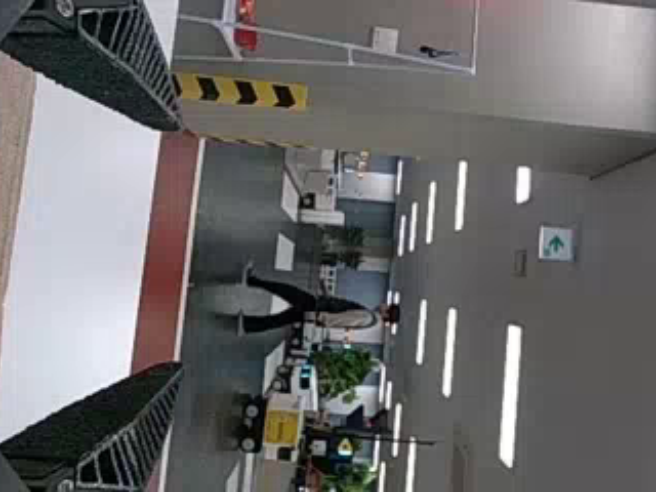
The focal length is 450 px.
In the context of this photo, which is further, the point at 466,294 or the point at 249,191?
the point at 466,294

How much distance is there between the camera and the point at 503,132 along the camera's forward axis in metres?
2.350

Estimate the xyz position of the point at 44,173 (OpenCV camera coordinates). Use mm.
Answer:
(-256, -66, 421)

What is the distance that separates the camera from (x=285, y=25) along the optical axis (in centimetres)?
226.5

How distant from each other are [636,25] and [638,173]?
797 millimetres

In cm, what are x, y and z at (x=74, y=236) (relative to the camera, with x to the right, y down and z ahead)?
(-25.7, -0.9, 47.3)

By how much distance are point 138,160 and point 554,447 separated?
3.573 m

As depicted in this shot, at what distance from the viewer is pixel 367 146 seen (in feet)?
9.295

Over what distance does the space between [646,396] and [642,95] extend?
5.144 ft

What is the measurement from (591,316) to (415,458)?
6.026 metres

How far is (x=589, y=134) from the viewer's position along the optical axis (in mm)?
2232

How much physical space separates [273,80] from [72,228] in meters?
1.941

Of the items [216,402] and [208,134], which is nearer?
[208,134]

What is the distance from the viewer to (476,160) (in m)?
2.898

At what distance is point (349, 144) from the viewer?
2.842 meters

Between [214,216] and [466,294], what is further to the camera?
[466,294]

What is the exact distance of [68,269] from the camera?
46.7 cm

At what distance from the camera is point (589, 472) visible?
2668 millimetres

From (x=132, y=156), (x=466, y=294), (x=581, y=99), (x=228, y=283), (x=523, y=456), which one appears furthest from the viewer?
(x=466, y=294)

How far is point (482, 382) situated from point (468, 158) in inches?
121.87

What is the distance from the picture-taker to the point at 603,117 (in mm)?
2134

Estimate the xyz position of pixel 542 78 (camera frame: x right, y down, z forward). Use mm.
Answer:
(1088, -849, 2169)

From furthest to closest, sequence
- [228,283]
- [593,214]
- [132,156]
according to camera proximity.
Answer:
[228,283]
[593,214]
[132,156]
